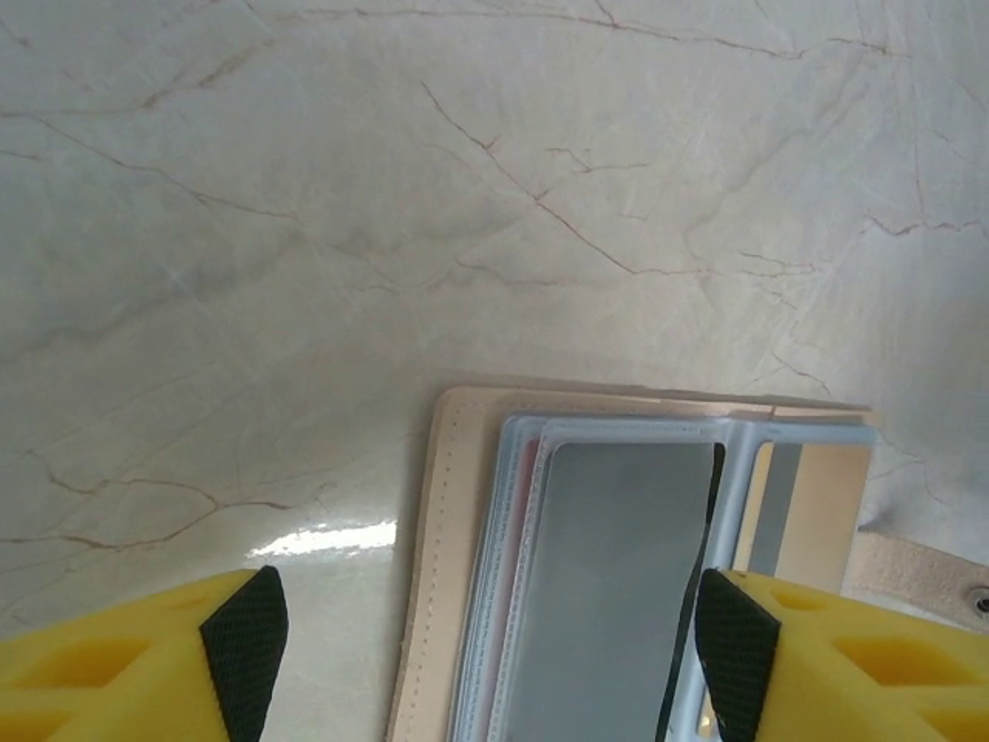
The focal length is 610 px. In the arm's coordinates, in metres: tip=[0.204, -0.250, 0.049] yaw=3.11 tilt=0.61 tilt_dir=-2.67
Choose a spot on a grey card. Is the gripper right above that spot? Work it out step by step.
Grey card: at (620, 534)
Going straight down, the gripper lands at: (404, 526)
Error right in the image ~ 0.053 m
Error up in the image ~ -0.012 m
Image right, in the arm's axes = (cos(yaw), sin(yaw)) = (cos(3.11), sin(3.11)) = (-1.000, 0.032)
Image up, in the arm's axes = (-sin(yaw), cos(yaw)) = (-0.032, -1.000)
Move = error right * image right + error up * image up = 0.053 * (-1.000, 0.032) + (-0.012) * (-0.032, -1.000) = (-0.053, 0.014) m
Target = tip + move = (0.204, -0.250) + (-0.053, 0.014) = (0.151, -0.236) m
Distance to move = sqrt((-0.053)**2 + 0.014**2) = 0.055 m
Lined up (within 0.02 m)? 0.055 >= 0.02, so no
